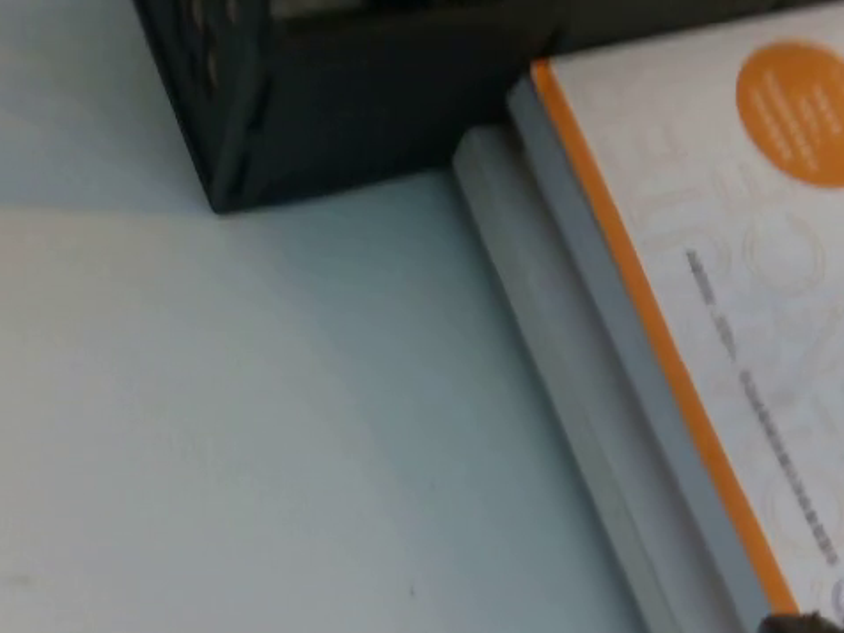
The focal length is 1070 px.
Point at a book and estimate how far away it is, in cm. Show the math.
Pixel: (765, 187)
Endpoints: (750, 22), (756, 621)
Apparent size = sqrt((756 - 750)^2 + (621 - 22)^2) = 599 px
Actual size: about 17.4 cm
Distance = focal length * actual size / apparent size = 1070 * 17.4 / 599 = 31.1 cm
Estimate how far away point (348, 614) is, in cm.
30.1
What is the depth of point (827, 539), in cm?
27.5
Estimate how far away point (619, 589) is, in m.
0.328
